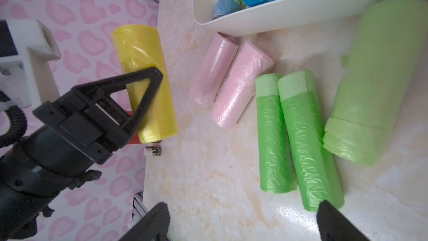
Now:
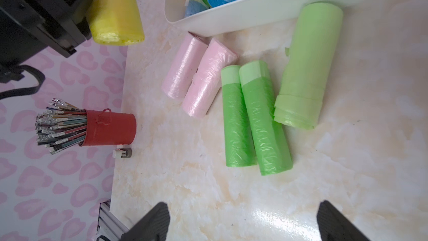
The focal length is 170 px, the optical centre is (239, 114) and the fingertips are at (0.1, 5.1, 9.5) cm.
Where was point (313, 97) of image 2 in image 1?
[381, 125]
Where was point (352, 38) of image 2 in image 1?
out of view
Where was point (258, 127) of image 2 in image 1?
[302, 153]
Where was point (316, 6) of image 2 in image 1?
[391, 3]
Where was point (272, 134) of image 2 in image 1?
[320, 163]
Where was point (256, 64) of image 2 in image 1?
[301, 76]
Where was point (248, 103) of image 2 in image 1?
[289, 121]
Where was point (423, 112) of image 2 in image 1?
out of view
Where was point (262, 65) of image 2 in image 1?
[308, 77]
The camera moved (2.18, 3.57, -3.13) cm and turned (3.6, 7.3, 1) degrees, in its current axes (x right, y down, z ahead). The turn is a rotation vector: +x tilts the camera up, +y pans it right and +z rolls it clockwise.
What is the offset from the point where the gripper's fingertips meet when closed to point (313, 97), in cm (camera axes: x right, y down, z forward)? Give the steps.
In image 1: (381, 125)
Lens distortion: small
Without the rotation = (381, 125) rotated by (-3.6, -7.3, -1) degrees = (348, 132)
Disparity in x = 348 − 313 = 35 px
Pixels from centre = 348 − 239 = 109 px
Depth = (focal length × move right − pixels from centre × move ahead) / disparity = (170 × 2.18 − 109 × (-3.13)) / 35 = (370.6 − (-341.17)) / 35 = 711.77 / 35 = 20.3 cm
Right of the camera = (x − centre x) × depth / focal length = (313 − 239) × 20.3 / 170 = 8.8 cm
Down from the camera = (y − centre y) × depth / focal length = (97 − 114) × 20.3 / 170 = -2.0 cm
From the fingertips = (right, down, depth) − fingertips = (8.8, -2.0, 20.3) − (0.1, 5.1, 9.5) = (8.7, -7.1, 10.8) cm
Is that point where the fingertips would close? no
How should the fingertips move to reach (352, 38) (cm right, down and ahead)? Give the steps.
In image 1: out of view, so can't triangulate
Depth by eye ≈ 21.0 cm
Right of the camera ≈ 13.9 cm
Down from the camera ≈ -8.8 cm
From the fingertips = (right, down, depth) − fingertips = (13.9, -8.8, 21.0) − (0.1, 5.1, 9.5) = (13.8, -13.9, 11.5) cm
Is that point where the fingertips would close? no
